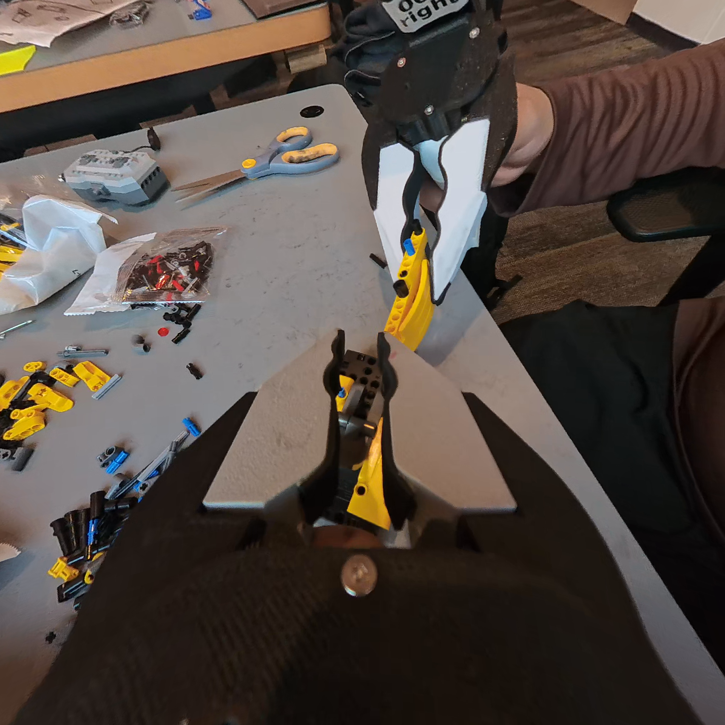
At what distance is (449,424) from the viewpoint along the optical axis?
84 mm

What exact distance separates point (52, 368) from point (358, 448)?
281 millimetres

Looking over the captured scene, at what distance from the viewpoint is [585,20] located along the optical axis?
2.12m

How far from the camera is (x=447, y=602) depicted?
47 mm

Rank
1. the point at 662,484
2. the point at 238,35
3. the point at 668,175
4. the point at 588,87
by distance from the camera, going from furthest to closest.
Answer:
the point at 238,35
the point at 668,175
the point at 662,484
the point at 588,87

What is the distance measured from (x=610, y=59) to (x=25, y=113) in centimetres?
281.5

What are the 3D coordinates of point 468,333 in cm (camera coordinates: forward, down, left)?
(24.3, -2.3, -8.4)

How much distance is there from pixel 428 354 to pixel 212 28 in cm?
53.1

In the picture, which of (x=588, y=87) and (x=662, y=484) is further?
(x=662, y=484)

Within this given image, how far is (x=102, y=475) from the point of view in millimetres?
213

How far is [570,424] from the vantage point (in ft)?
0.99

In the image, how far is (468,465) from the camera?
2.85 inches

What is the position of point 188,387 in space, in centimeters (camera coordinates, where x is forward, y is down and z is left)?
(24.1, 2.0, 13.8)

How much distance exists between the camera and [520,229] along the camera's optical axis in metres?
1.24

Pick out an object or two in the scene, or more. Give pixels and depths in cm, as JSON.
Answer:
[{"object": "grey battery box", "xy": [113, 176], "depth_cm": 33.7}, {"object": "grey table", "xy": [274, 243], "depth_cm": 31.4}, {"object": "model", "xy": [360, 369], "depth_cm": 20.7}]

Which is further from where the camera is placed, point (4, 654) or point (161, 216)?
point (161, 216)

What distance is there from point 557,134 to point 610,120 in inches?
1.87

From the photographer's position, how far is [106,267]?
11.15 inches
